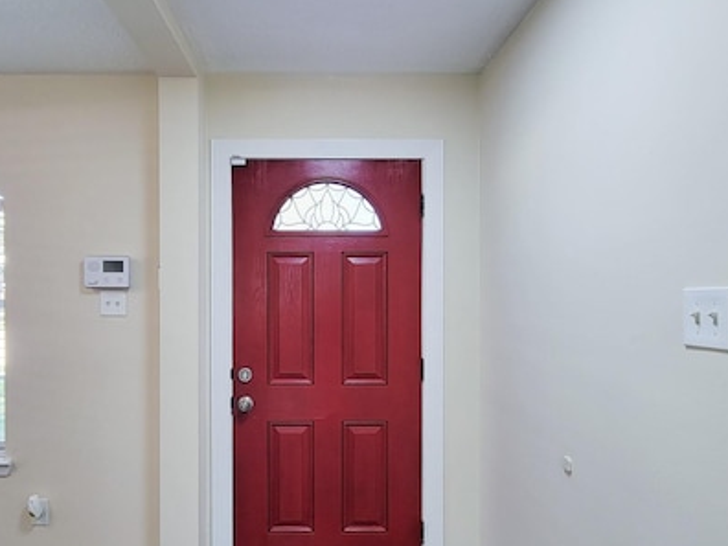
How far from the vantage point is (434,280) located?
2.56 meters

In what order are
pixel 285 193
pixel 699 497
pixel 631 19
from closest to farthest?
1. pixel 699 497
2. pixel 631 19
3. pixel 285 193

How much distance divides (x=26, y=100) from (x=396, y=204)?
178cm

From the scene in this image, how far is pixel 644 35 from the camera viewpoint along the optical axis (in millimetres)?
1420

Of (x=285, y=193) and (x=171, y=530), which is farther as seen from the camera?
(x=285, y=193)

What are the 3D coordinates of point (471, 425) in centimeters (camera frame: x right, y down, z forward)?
(49, 72, 253)

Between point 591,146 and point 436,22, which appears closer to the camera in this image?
point 591,146

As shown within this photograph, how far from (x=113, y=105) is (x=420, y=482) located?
2270mm

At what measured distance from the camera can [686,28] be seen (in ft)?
4.18

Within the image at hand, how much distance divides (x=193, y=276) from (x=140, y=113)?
2.72 feet

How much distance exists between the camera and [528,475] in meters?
1.96

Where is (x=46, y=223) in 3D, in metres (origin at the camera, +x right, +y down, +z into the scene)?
(-1.47, -0.23, 2.33)

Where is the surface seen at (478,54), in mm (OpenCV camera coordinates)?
(456, -898, 2452)

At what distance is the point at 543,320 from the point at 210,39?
5.40 feet

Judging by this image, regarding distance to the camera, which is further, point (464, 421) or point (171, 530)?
point (464, 421)

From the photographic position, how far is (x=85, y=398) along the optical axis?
2277 mm

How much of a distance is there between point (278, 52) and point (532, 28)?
960 millimetres

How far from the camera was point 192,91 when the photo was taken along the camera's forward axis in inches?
91.7

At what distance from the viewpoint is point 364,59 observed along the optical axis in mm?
2404

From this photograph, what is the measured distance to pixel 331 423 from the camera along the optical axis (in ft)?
8.11

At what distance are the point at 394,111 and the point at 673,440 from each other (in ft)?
6.01

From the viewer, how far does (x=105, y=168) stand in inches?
94.2

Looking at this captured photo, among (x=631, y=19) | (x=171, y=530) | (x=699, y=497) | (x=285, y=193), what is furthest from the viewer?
(x=285, y=193)
